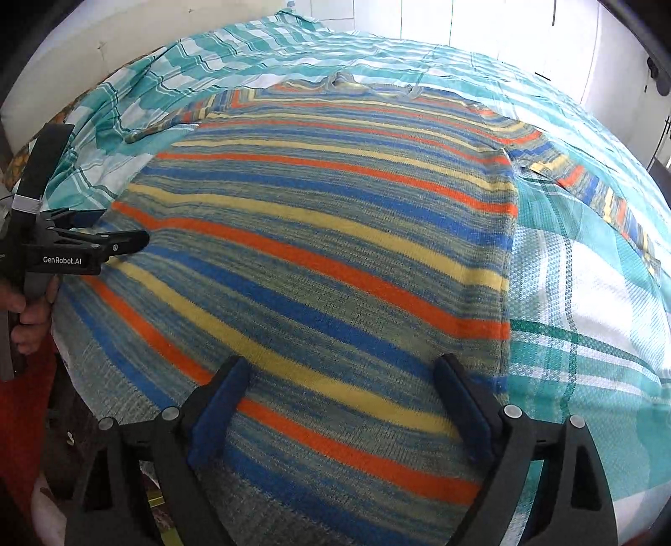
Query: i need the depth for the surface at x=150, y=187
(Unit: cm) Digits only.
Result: 20
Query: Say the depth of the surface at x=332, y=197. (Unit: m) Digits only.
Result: 0.17
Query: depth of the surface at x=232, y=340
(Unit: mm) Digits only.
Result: 120
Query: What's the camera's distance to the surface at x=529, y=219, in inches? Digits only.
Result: 6
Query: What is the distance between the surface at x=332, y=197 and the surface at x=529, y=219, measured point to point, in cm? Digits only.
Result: 15
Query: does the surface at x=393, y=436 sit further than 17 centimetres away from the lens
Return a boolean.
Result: False
